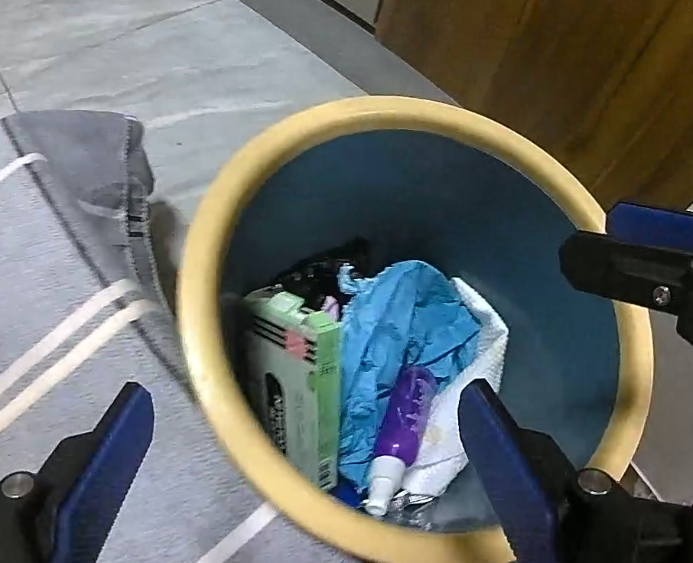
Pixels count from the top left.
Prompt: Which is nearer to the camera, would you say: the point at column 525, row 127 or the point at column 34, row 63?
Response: The point at column 525, row 127.

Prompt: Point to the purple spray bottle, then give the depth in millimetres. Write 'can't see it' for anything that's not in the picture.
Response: column 402, row 424, 310 millimetres

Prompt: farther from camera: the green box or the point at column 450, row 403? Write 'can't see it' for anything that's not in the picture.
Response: The point at column 450, row 403.

